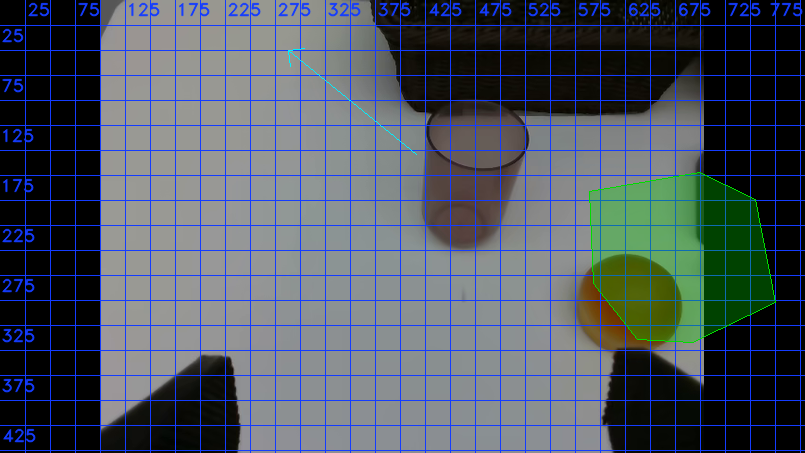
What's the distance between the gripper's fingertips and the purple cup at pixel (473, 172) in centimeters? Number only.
21.7
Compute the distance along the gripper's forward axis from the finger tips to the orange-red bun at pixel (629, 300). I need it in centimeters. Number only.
17.8
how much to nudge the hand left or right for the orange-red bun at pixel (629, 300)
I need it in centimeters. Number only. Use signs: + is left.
-15.2
